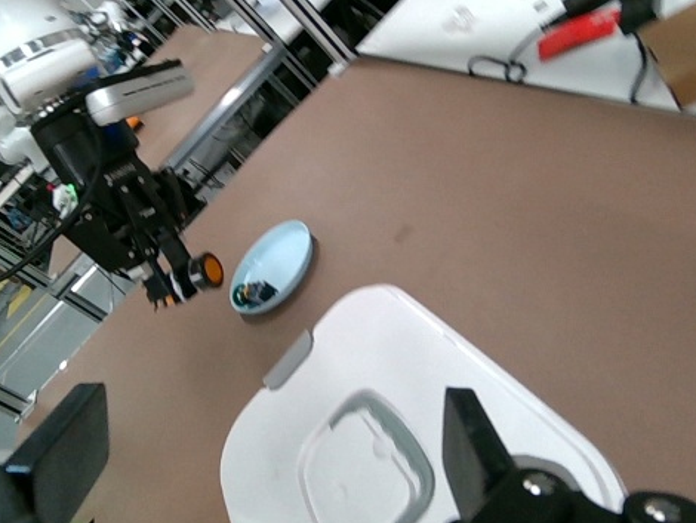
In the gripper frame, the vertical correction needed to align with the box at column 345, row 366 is 5.1 in down.
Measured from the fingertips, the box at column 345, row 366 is 13.6 in away.
